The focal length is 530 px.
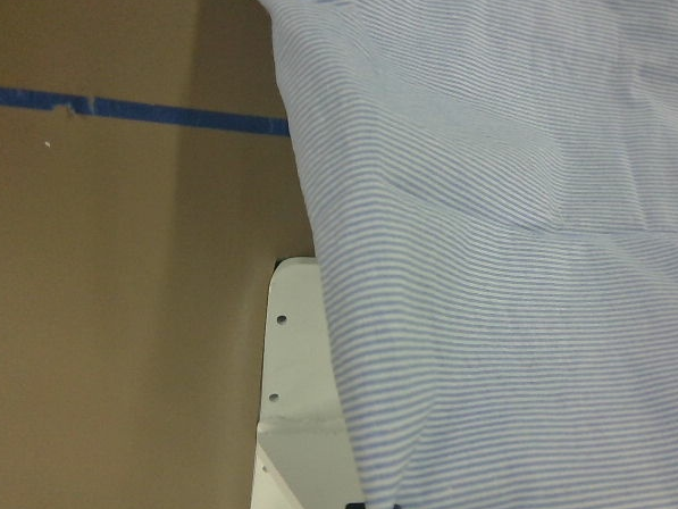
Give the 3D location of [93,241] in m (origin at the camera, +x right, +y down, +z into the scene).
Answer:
(-0.148, -0.008, 0.317)

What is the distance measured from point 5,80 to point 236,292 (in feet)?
0.575

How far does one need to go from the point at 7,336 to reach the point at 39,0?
7.71 inches

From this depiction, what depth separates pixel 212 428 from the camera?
0.370 metres

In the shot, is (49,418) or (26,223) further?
(49,418)

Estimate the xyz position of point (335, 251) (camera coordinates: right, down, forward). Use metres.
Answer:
(-0.001, -0.001, 0.192)

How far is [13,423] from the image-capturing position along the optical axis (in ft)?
1.112

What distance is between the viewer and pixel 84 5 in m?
0.281

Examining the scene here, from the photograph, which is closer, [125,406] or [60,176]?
[60,176]

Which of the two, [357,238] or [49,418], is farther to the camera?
[49,418]

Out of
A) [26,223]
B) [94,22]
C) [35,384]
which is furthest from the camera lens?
[35,384]

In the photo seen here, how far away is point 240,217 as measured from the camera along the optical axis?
32.7 cm

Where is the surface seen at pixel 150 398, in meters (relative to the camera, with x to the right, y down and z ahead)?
(-0.126, 0.096, 0.354)

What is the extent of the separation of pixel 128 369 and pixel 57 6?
218mm

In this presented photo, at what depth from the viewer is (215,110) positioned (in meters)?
0.303

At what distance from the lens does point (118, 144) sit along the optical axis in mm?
302

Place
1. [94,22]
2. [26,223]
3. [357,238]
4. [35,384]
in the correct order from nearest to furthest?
1. [357,238]
2. [94,22]
3. [26,223]
4. [35,384]

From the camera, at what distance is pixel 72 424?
13.67 inches

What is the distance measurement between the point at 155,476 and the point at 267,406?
0.095 metres

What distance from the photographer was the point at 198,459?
0.376 meters

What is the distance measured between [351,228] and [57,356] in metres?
0.242

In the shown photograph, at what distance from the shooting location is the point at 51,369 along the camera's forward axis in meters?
0.334

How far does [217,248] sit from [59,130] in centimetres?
11.0
